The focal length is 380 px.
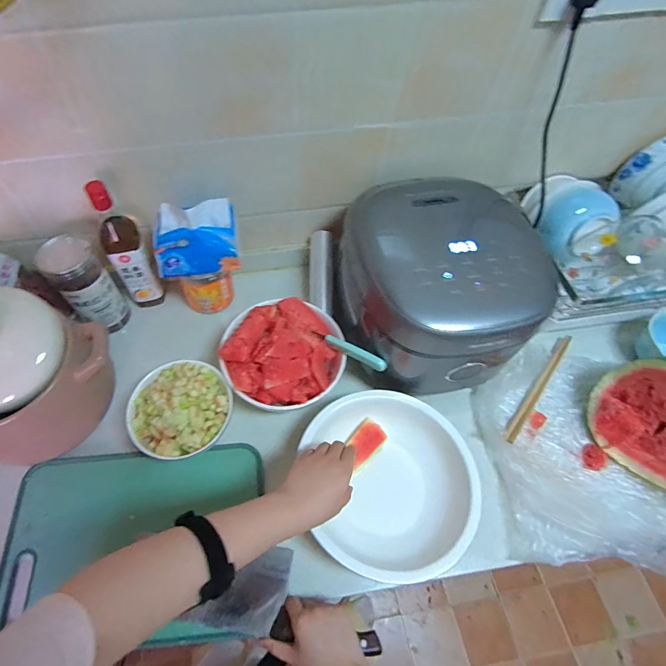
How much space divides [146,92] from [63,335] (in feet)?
1.139

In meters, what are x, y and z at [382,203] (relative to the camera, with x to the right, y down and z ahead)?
(0.069, -0.192, 0.584)

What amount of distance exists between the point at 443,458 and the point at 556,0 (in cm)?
62.8

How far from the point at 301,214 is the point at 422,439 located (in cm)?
44.7

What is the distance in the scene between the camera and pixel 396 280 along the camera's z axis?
1.728 ft

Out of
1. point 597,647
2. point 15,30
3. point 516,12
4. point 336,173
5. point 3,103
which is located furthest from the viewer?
point 597,647

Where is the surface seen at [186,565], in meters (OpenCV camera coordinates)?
(-0.122, 0.191, 0.302)

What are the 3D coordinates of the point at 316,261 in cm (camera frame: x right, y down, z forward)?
(-3.6, -13.5, 72.7)

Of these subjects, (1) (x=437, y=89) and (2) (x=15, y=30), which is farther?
(1) (x=437, y=89)

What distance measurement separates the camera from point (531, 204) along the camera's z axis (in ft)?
2.535

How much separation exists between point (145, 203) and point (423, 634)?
4.307 feet

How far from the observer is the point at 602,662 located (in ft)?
3.674

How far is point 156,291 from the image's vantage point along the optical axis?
695mm

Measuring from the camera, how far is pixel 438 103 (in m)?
0.595

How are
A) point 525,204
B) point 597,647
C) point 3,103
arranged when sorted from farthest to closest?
point 597,647
point 525,204
point 3,103

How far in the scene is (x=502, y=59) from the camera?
22.16 inches

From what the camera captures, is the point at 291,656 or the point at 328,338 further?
the point at 328,338

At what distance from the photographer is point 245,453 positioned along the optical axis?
23.15 inches

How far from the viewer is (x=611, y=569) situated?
121.7 centimetres

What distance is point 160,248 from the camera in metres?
0.560

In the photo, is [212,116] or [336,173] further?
[336,173]

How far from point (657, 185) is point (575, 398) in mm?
419

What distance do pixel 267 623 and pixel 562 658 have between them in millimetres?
1093
